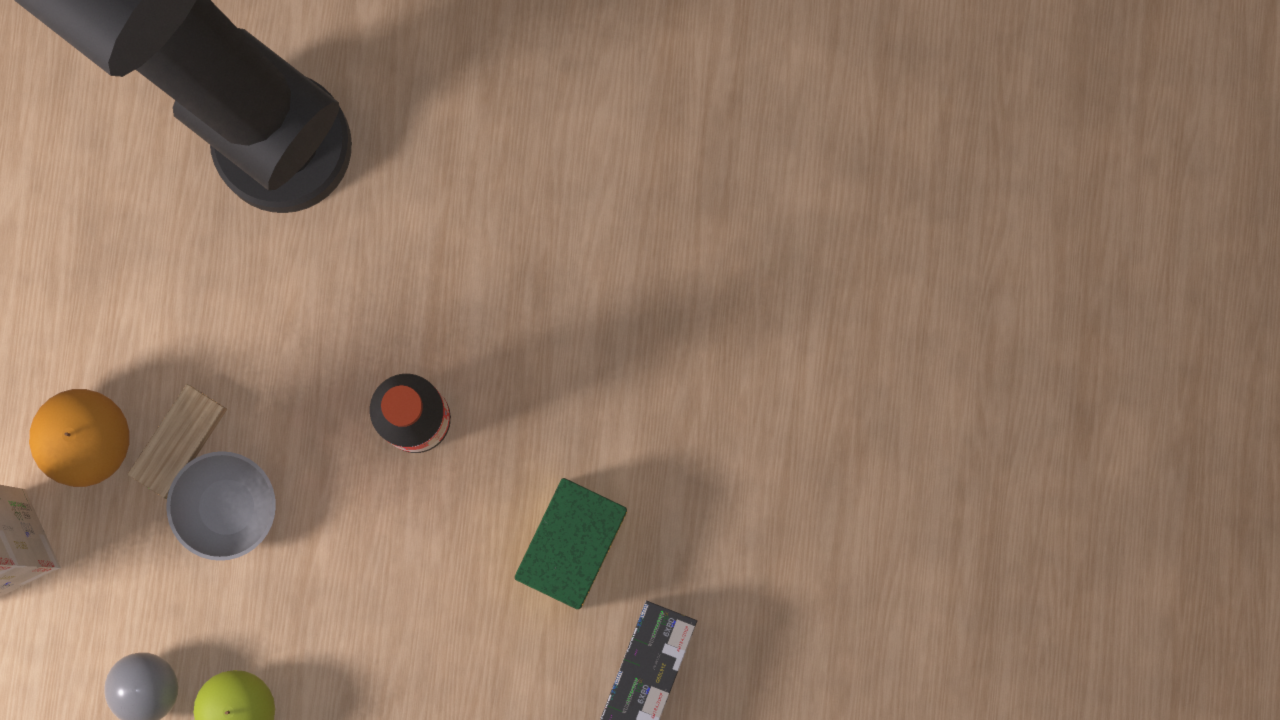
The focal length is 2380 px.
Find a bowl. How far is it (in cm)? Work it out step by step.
Location: (221, 505)
Opposite edges: (182, 544), (259, 467)
Size in the image = √((259 - 182)² + (544 - 467)²) = 109 px
True size ≈ 8.5 cm
Depth = focal length · true size / size in the image = 2380 · 8.5 / 109 = 185.6 cm
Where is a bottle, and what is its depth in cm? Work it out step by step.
Location: (410, 413)
Opposite edges: (385, 438), (435, 388)
Size in the image = √((435 - 385)² + (438 - 388)²) = 71 px
True size ≈ 5.4 cm
Depth = focal length · true size / size in the image = 2380 · 5.4 / 71 = 181.0 cm
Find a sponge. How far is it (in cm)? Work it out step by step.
Location: (571, 543)
Opposite edges: (546, 594), (595, 493)
Size in the image = √((595 - 546)² + (594 - 493)²) = 112 px
True size ≈ 8.7 cm
Depth = focal length · true size / size in the image = 2380 · 8.7 / 112 = 184.9 cm
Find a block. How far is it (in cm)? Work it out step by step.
Location: (177, 440)
Opposite edges: (147, 487), (206, 396)
Size in the image = √((206 - 147)² + (487 - 396)²) = 108 px
True size ≈ 8.6 cm
Depth = focal length · true size / size in the image = 2380 · 8.6 / 108 = 189.5 cm
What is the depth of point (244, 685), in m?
1.839
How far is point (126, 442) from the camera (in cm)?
186.6
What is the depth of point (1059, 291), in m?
1.925
